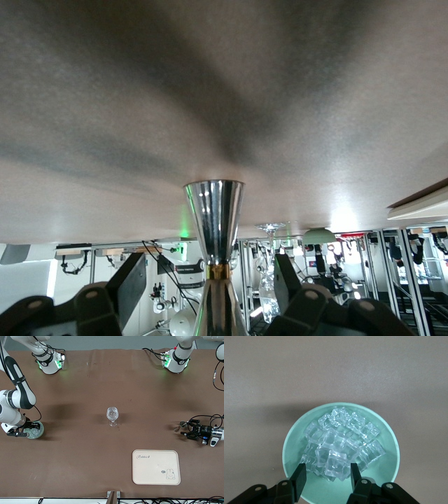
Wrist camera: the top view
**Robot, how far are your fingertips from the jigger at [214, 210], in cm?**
Looks like 4.1 cm.

